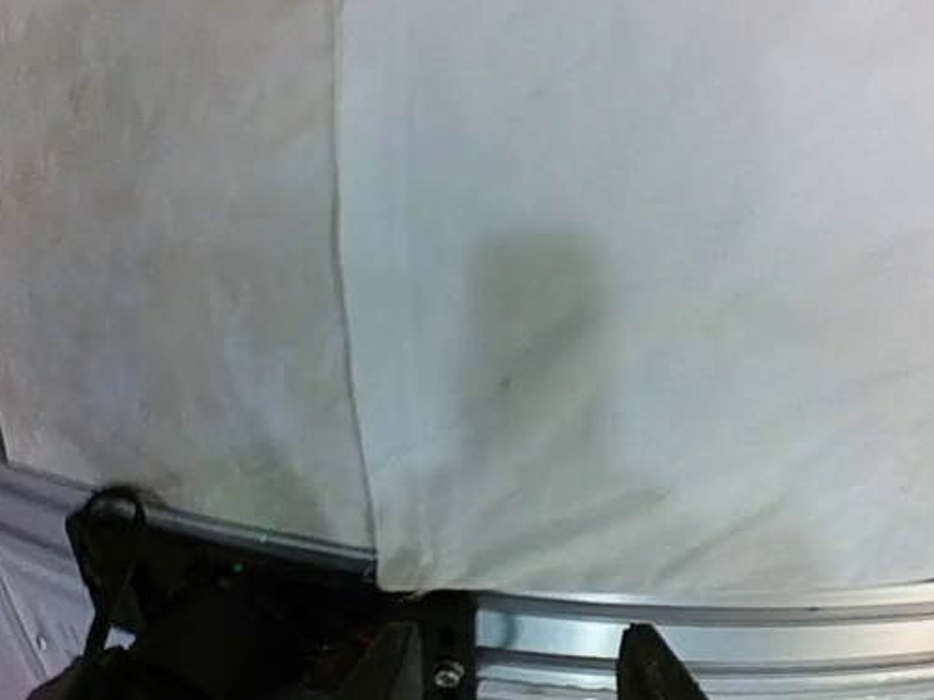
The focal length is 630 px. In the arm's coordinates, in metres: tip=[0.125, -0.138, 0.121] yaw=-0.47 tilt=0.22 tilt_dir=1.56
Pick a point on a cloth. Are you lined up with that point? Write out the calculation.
Cloth: at (730, 199)
Where the gripper would land: (553, 413)
Gap right in the picture ≈ 0.051 m
Gap up in the picture ≈ 0.069 m
Picture right, in the arm's axes = (cos(yaw), sin(yaw)) = (cos(-0.47), sin(-0.47)) = (0.892, -0.453)
Picture up, in the arm's axes = (-sin(yaw), cos(yaw)) = (0.453, 0.892)
Move = gap right × picture right + gap up × picture up = 0.051 × (0.892, -0.453) + 0.069 × (0.453, 0.892) = (0.077, 0.038) m
New position = tip + move = (0.125, -0.138) + (0.077, 0.038) = (0.202, -0.100) m
Length of the move = √(0.077² + 0.038²) = 0.086 m
Lined up (within 0.02 m)? 0.086 ≥ 0.02, so no
